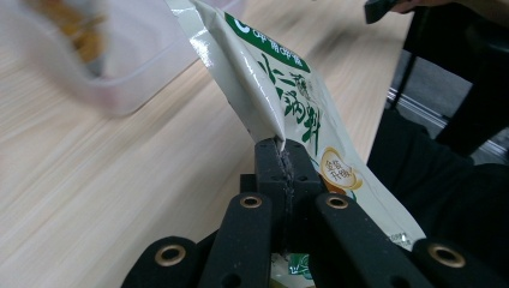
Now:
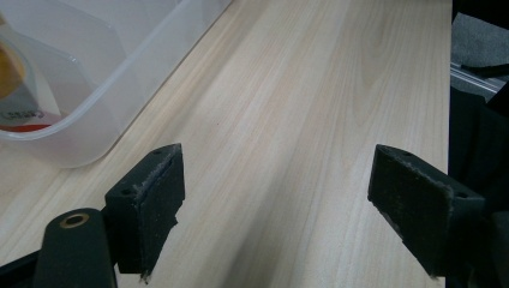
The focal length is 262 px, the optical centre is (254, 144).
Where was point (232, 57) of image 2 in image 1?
hidden
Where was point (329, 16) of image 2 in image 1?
[305, 48]
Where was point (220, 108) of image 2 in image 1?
[214, 97]
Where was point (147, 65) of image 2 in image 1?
[171, 58]
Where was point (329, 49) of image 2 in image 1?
hidden
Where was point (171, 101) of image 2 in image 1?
[181, 87]
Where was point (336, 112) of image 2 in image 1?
hidden
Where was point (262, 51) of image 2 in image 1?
hidden
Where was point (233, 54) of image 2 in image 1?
hidden
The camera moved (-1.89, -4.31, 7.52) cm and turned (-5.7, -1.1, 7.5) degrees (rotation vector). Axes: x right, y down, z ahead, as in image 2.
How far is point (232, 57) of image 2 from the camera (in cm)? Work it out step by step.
Same point in image 1: hidden, so can't triangulate
Estimated depth ~ 20.9 cm
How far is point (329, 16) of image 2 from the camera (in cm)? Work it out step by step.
Same point in image 1: (305, 48)
Lens distortion: small
With the camera's turn undone = (305, 48) rotated by (5.7, 1.1, -7.5) degrees = (297, 10)
Parallax in x = 297 - 329 = -32 px
Pixels from centre = 297 - 254 = 43 px
Depth = (focal length * move right - pixels from centre * move ahead) / parallax = (262 * (-1.89) - 43 * 7.52) / (-32) = (-495.18 - 323.36) / (-32) = -818.54 / (-32) = 25.6 cm
